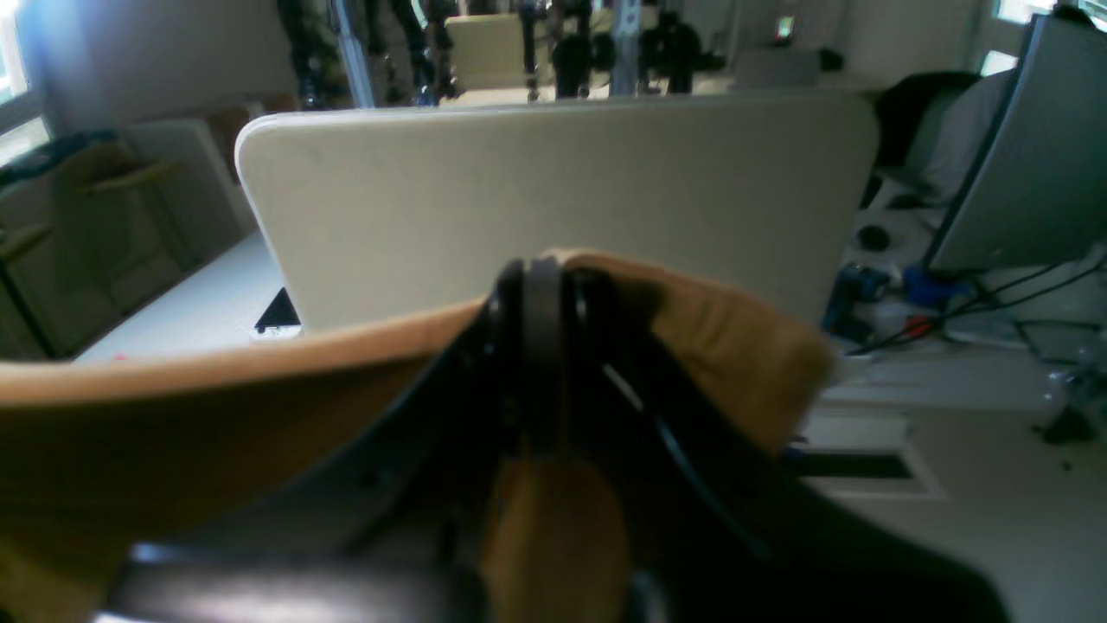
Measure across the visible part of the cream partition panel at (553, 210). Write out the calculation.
Physical size ≈ 73.7 cm
Edge pixels: (254, 213), (857, 207)
Size in the image = √((857 - 254)² + (213 - 207)²) = 603 px
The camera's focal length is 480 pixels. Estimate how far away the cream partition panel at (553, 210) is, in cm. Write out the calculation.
Depth = focal length × physical size / size in the image = 480 × 73.7 / 603 = 58.7 cm
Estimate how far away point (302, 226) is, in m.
0.599
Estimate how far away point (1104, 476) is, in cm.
64.4
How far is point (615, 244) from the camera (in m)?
0.604
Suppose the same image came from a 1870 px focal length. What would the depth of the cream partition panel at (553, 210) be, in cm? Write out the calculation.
Depth = focal length × physical size / size in the image = 1870 × 73.7 / 603 = 228.6 cm
